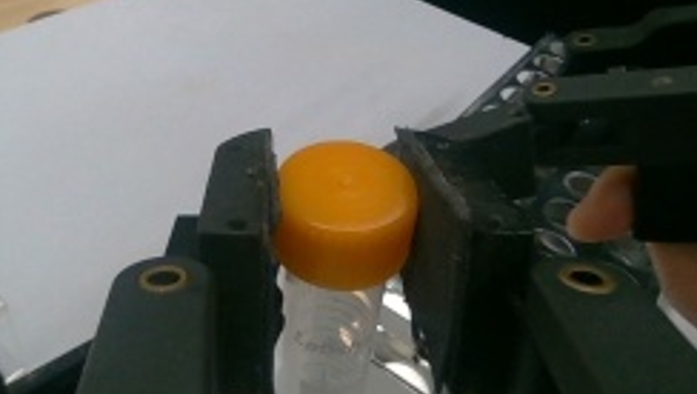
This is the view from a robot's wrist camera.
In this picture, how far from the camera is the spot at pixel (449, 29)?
around 52.2 centimeters
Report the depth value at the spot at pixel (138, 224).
around 30.3 centimeters
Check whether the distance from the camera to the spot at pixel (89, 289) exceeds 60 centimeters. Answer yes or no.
no
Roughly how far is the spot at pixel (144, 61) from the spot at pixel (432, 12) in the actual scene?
around 25.8 centimeters
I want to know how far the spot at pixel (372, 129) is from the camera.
around 39.9 centimeters
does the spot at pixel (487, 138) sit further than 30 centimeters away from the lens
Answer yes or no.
no
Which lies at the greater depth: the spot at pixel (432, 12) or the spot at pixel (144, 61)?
the spot at pixel (432, 12)
